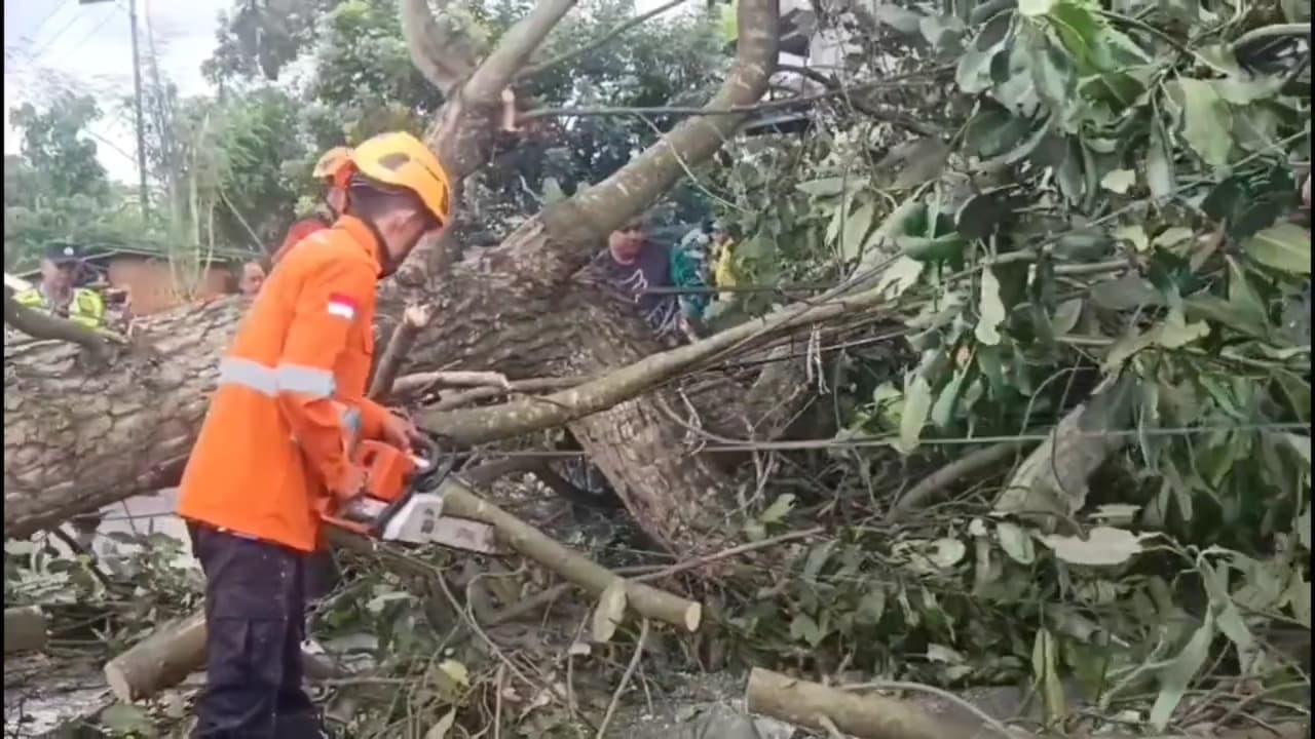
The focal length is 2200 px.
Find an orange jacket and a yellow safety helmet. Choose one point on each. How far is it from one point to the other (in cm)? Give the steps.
Orange jacket: at (291, 394), depth ≈ 465.4 cm
Yellow safety helmet: at (407, 169), depth ≈ 481.4 cm
Gap across the image ≈ 54.1 cm
Depth gap = 481.4 - 465.4 = 16.0 cm
Straight-line distance = √(gap across the image² + depth gap²) = √(54.1² + 16.0²) = 56.4 cm
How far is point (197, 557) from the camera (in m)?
4.883
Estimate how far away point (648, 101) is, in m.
5.017
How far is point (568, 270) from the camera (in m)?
5.209
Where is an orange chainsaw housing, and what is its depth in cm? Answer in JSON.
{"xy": [376, 488], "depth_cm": 485.3}
